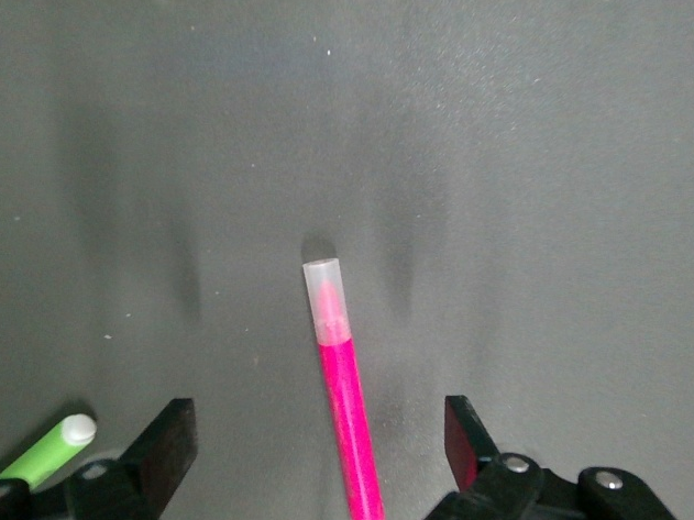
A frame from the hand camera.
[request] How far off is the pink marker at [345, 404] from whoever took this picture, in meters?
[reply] 0.186
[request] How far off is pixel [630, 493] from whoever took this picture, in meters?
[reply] 0.091
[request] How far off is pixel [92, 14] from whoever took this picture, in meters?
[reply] 0.175
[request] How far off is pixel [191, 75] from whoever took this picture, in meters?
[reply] 0.178
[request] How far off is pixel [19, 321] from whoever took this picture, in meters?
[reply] 0.194
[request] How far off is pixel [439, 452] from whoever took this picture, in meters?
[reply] 0.200
